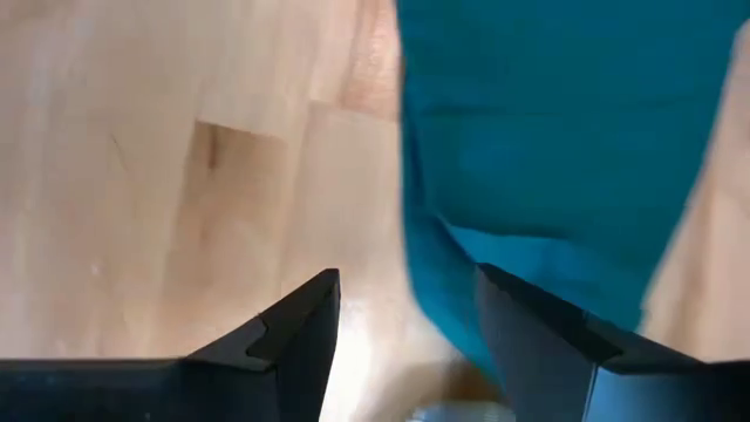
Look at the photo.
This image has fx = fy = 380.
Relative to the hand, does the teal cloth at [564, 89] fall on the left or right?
Right
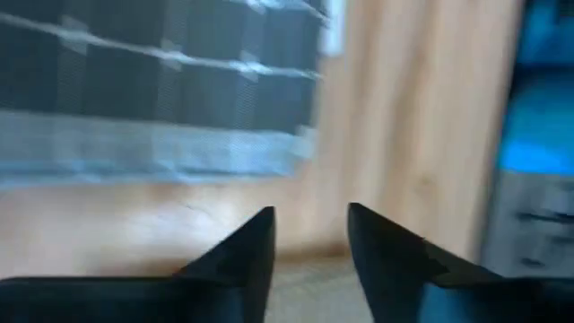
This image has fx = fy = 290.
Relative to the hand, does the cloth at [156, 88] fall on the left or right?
Left
